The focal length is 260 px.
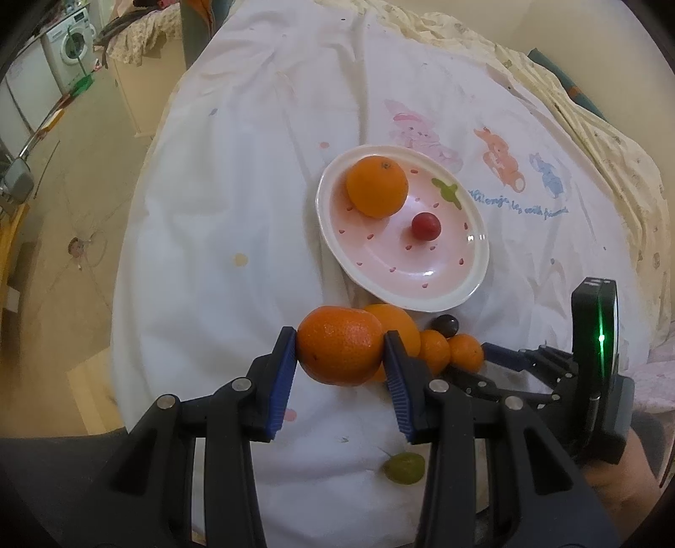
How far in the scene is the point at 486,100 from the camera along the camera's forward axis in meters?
0.439

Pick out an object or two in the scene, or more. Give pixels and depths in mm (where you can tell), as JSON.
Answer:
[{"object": "pink strawberry plate", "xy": [464, 291], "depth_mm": 238}, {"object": "green grape", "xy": [403, 468], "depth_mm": 151}, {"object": "floor", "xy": [63, 210]}, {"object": "red tomato", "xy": [425, 225], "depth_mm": 254}]

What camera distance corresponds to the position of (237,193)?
20.9 centimetres

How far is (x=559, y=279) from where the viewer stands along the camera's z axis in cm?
29.3

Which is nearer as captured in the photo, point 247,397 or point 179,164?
point 247,397

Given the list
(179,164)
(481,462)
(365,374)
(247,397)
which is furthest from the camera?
(179,164)

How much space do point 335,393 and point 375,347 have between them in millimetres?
103

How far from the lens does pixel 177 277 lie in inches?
6.87

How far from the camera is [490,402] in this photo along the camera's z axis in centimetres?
6.9

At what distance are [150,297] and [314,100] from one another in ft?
1.011

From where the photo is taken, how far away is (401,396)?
7.8cm

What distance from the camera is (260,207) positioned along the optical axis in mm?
220

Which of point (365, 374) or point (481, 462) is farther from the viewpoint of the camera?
point (481, 462)

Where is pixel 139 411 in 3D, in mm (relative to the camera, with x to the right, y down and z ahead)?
(-154, 109, 133)

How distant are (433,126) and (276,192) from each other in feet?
0.927

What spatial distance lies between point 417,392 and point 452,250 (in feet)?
0.764

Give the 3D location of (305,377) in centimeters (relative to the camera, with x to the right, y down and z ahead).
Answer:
(-2.6, 8.1, 18.6)

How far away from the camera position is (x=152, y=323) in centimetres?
15.8
